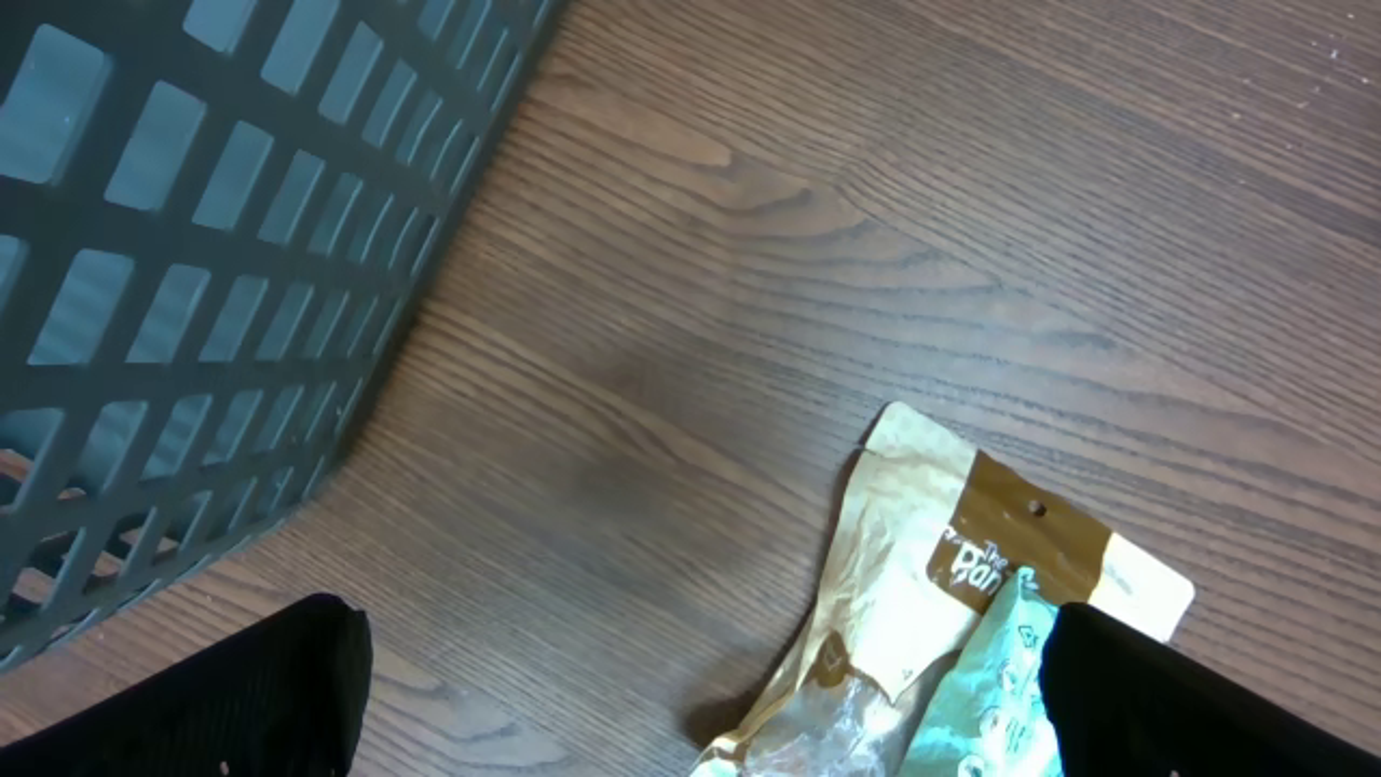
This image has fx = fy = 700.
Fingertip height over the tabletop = 227 millimetres.
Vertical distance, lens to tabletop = 321 millimetres.
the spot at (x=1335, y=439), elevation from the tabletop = 0 millimetres.
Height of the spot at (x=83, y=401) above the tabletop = 181 millimetres.
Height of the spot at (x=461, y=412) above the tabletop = 0 millimetres.
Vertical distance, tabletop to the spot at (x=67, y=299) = 194 millimetres.
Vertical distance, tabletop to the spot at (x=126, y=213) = 189 millimetres.
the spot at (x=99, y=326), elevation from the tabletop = 184 millimetres.
